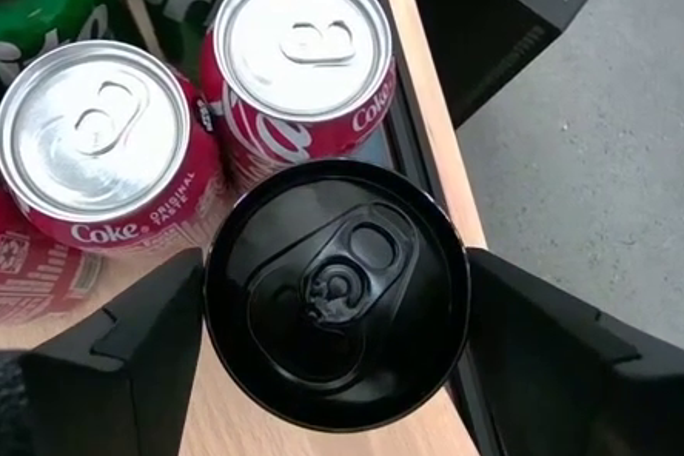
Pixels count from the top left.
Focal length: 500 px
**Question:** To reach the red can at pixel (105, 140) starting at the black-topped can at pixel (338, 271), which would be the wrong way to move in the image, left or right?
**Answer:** right

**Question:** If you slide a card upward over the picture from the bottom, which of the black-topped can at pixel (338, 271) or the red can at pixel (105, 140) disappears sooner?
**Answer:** the black-topped can

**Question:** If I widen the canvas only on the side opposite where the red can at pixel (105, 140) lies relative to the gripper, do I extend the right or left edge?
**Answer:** right

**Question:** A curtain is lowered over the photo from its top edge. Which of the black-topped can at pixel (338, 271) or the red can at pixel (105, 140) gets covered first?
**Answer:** the red can

